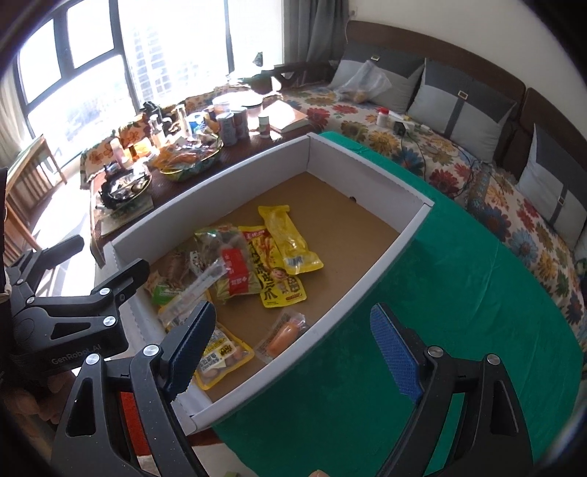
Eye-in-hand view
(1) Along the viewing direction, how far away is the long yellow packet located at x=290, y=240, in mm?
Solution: 389 millimeters
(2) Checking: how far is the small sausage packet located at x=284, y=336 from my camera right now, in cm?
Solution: 29.6 centimeters
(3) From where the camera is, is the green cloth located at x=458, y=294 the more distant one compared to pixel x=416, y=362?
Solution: yes
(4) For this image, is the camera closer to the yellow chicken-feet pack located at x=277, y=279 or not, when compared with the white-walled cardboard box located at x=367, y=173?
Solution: yes
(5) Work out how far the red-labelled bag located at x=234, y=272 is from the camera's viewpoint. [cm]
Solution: 32.1 centimeters
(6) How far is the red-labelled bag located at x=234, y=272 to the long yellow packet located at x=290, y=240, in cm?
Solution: 11.5 centimeters
